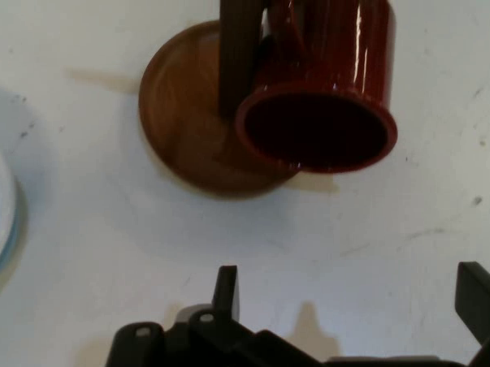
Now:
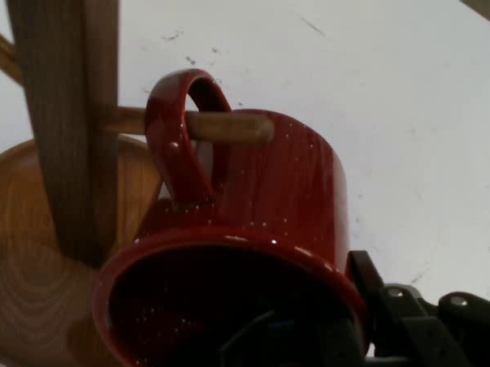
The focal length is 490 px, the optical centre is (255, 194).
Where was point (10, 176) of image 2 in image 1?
[164, 65]
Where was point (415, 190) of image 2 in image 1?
[474, 16]
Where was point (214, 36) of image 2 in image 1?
out of view
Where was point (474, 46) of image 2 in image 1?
out of view
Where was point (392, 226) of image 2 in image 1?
[457, 49]
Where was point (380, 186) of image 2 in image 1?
[444, 18]
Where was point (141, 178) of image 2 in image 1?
hidden
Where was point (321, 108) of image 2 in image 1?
out of view
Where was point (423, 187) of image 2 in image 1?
[481, 12]
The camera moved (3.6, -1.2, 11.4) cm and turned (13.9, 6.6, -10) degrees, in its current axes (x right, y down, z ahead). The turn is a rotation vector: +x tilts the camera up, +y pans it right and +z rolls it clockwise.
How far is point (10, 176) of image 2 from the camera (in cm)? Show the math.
In image 1: (164, 65)
Lens distortion: small
Corrected for the turn = (164, 65) rotated by (-13.9, -6.6, 10) degrees = (122, 166)
Shift in x = 122 - 10 = 112 px
Pixels from centre = 122 - 255 = -133 px
Depth = (focal length * move right - pixels from centre * move ahead) / shift = (490 * 3.6 - (-133) * 11.4) / 112 = (1764 - (-1516.2)) / 112 = 3280.2 / 112 = 29.3 cm
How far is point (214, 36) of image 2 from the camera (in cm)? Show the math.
In image 1: out of view, so can't triangulate
Estimated depth ~ 41.8 cm
